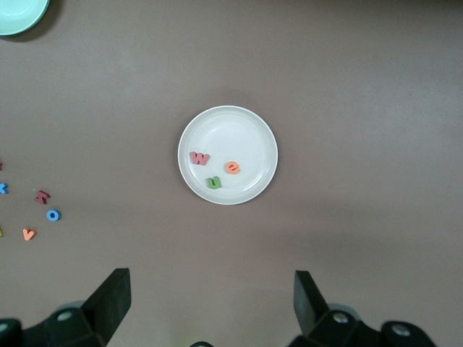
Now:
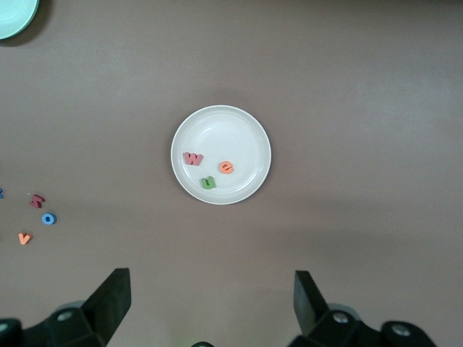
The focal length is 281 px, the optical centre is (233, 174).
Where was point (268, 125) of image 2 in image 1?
[275, 126]
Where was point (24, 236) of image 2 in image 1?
[28, 231]
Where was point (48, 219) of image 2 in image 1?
[52, 215]
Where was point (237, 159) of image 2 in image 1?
[244, 159]
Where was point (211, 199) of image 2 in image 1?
[217, 199]
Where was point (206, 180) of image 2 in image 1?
[212, 180]
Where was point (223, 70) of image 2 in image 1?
[231, 71]
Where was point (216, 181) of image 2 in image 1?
[222, 181]
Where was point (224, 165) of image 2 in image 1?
[230, 166]
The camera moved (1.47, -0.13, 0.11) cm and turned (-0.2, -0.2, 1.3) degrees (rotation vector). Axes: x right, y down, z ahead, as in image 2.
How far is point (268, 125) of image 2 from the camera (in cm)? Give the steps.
Same point in image 1: (275, 126)
Lens distortion: small
Without the rotation = (275, 126) rotated by (0.2, 0.2, -1.3) degrees = (275, 124)
Shift in x = 275 - 268 = 7 px, too small to triangulate
Estimated depth ≈ 57.2 cm
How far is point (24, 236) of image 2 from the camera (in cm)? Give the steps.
Same point in image 1: (28, 231)
Lens distortion: small
Without the rotation = (28, 231) rotated by (0.2, 0.2, -1.3) degrees = (31, 234)
Shift in x = 31 - 24 = 7 px, too small to triangulate
Estimated depth ≈ 60.5 cm
